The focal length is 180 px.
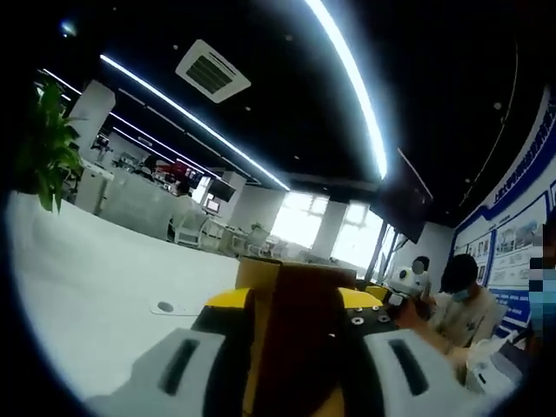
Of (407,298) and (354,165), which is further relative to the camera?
(354,165)

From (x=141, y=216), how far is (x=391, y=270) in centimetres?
476.6

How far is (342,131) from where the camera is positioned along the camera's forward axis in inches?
98.88

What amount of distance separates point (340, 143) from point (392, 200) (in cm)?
237.3

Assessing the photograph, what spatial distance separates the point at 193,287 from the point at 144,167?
2.318 metres

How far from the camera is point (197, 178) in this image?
315.8 cm

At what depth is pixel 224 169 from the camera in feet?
20.366

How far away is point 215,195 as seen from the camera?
3535mm

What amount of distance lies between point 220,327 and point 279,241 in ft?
15.297

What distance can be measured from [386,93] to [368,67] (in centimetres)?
38.9

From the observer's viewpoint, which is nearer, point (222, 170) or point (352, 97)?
point (352, 97)

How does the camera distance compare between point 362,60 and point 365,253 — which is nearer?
point 362,60

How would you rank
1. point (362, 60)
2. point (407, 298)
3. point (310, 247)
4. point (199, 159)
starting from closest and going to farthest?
point (407, 298) → point (362, 60) → point (310, 247) → point (199, 159)

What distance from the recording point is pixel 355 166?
10.964ft

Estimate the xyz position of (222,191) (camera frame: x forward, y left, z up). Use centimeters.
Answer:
(360.1, 113.3, 33.5)

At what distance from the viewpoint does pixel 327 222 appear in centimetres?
493.9

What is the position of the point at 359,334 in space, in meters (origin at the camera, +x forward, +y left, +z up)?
(0.058, -0.034, -0.054)

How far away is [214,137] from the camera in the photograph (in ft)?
13.701

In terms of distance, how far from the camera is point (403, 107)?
1.512 meters

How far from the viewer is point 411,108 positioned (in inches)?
57.30

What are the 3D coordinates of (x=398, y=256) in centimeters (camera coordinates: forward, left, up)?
(371.8, -295.2, -118.8)

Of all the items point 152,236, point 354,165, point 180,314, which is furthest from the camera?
point 354,165

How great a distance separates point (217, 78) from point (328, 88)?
1.402 m
